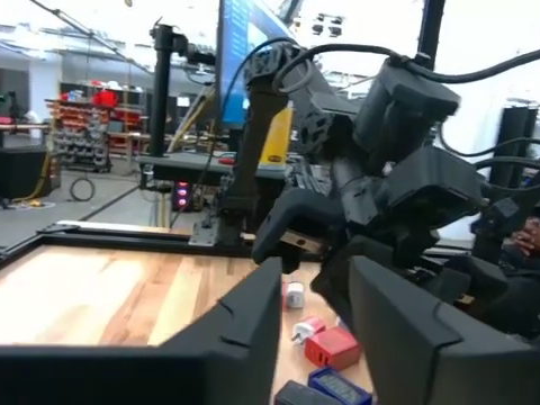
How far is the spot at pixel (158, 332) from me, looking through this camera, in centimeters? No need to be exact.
47
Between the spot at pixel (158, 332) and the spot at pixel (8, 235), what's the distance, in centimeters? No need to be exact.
356
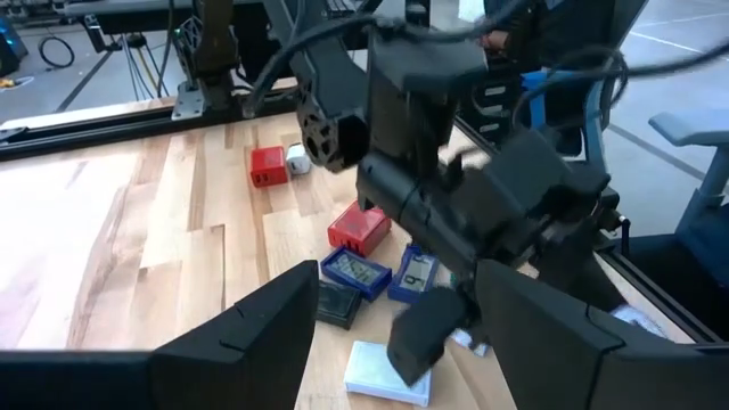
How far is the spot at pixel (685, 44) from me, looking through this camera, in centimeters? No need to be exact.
291
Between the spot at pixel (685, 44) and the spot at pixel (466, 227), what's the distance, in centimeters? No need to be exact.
388
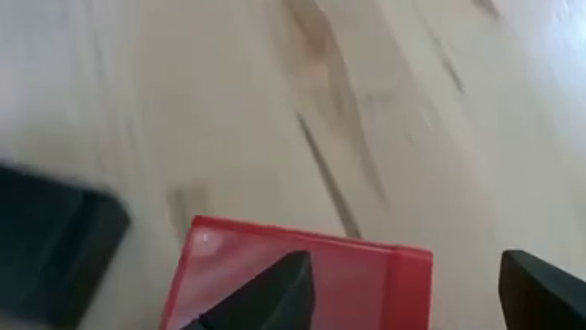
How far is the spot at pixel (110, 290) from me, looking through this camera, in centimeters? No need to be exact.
12
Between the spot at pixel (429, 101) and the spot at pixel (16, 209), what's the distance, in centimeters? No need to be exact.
10
